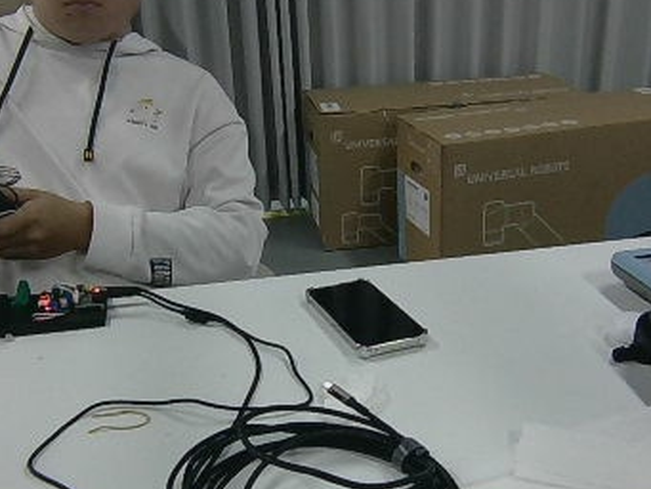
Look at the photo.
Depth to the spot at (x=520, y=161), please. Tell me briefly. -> Somewhere near 2.55 m.
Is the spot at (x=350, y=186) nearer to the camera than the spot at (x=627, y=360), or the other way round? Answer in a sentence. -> The spot at (x=627, y=360) is closer to the camera.
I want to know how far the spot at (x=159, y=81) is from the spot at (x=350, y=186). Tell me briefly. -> Best guess: 1.64 m.
